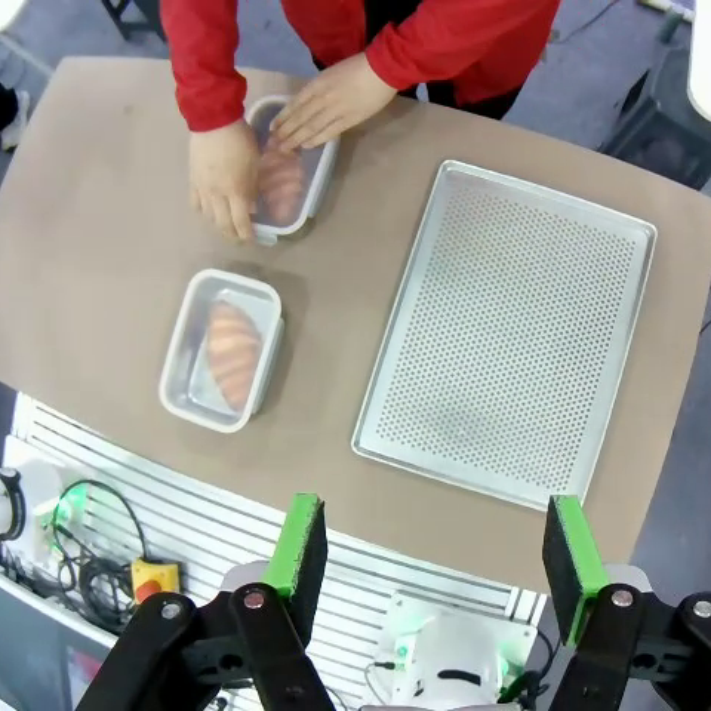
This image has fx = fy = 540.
Tell me the distance from the viewpoint to the large perforated metal tray at (510, 334).
approximately 0.684 meters
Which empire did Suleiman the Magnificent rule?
Suleiman the Magnificent ruled the Ottoman Empire.
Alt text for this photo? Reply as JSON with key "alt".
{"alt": "A person in red sleeves handles a food container on a brown table, beside another container and a perforated metal tray, with two green-and-black gripper fingers in the foreground."}
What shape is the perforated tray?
Rectangular, with rounded corners
0.5 meters of clearance, enough for the large perforated metal tray at (510, 334)?
yep
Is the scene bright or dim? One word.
Bright
